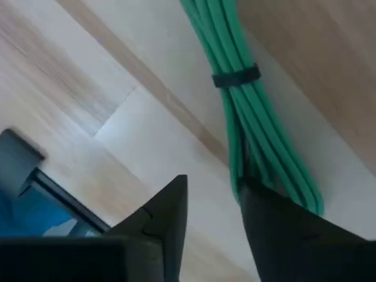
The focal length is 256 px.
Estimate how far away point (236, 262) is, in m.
0.148
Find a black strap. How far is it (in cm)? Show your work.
Pixel: (236, 77)
Edge pixels: (214, 83), (259, 71)
Size in pixels = sqrt((259 - 214)**2 + (83 - 71)**2) = 47 px
Real size ~ 1.5 cm
Depth = focal length * real size / size in pixels = 256 * 1.5 / 47 = 8.2 cm
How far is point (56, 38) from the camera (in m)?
0.103
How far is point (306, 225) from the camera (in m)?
0.065
